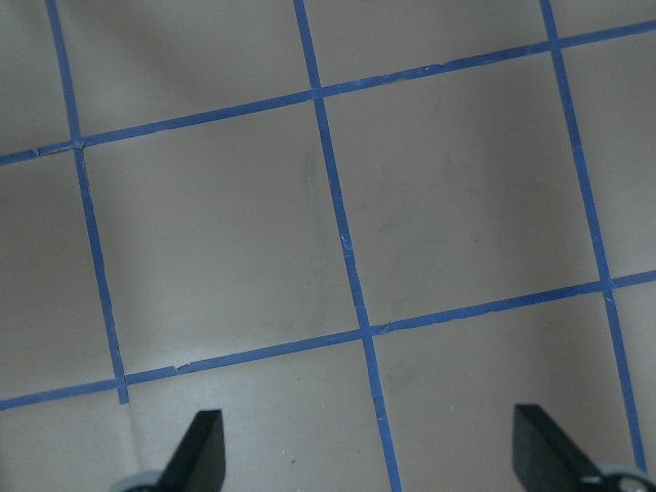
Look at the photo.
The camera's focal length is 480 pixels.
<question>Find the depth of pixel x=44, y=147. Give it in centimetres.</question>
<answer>Approximately 47cm</answer>
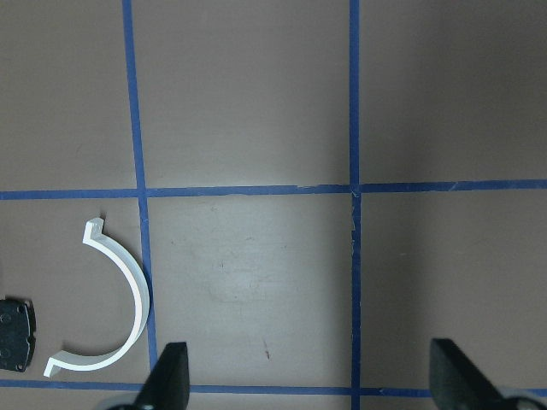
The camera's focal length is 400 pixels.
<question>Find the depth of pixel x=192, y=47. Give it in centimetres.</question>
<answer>Approximately 42cm</answer>
